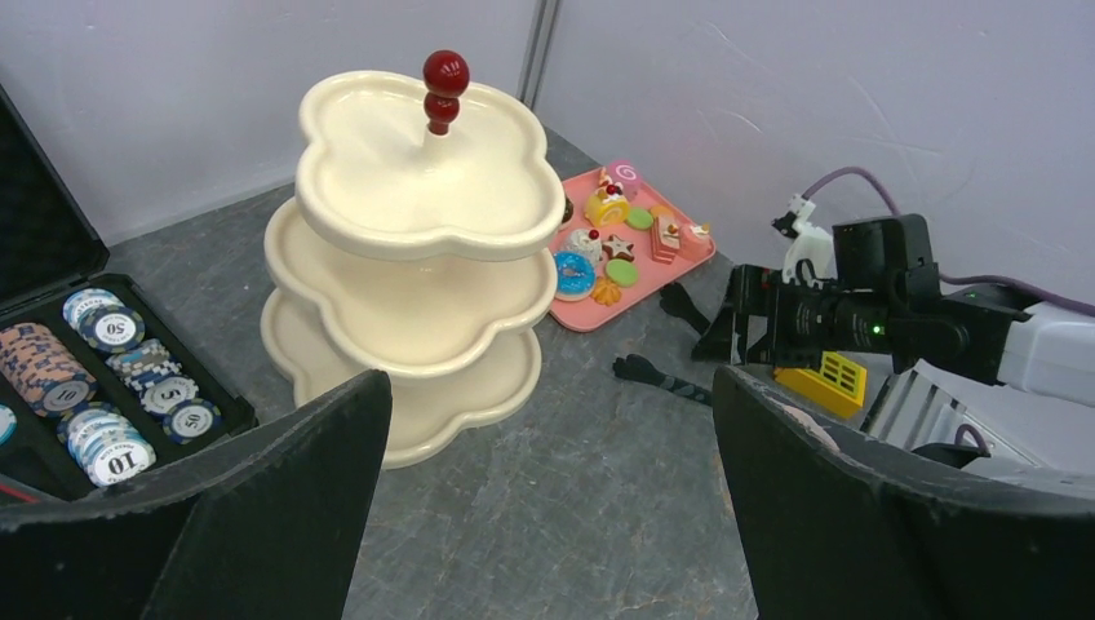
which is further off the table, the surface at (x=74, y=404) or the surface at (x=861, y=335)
surface at (x=861, y=335)

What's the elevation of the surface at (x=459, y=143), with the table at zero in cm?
24.0

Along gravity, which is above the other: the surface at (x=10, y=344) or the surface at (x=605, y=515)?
surface at (x=10, y=344)

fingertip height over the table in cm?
37.0

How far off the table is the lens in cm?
49.3

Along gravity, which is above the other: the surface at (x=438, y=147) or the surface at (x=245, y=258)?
surface at (x=438, y=147)

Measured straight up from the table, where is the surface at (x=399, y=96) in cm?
24.6

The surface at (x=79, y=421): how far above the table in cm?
4.5

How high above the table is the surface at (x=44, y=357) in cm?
7.3

